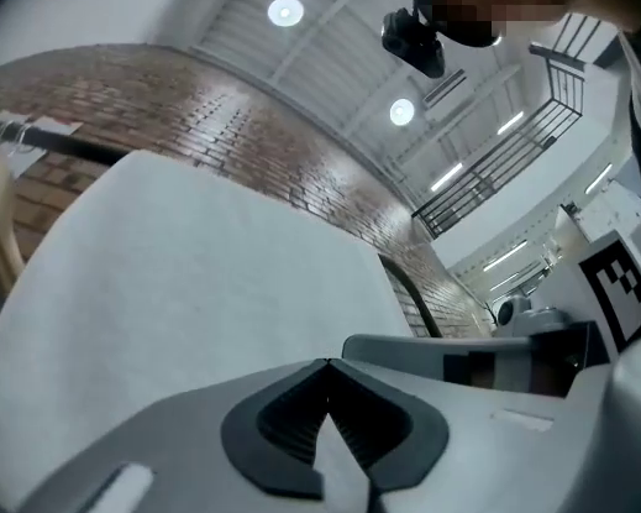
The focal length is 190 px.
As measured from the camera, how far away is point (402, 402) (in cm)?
5.4

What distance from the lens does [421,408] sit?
0.160 feet

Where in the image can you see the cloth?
(177, 277)

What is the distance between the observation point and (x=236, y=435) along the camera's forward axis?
1.55 inches

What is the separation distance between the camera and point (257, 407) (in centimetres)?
5.5

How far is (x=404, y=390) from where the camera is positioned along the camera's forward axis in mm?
63

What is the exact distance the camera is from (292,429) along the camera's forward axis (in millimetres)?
67

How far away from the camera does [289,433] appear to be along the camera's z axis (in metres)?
0.065
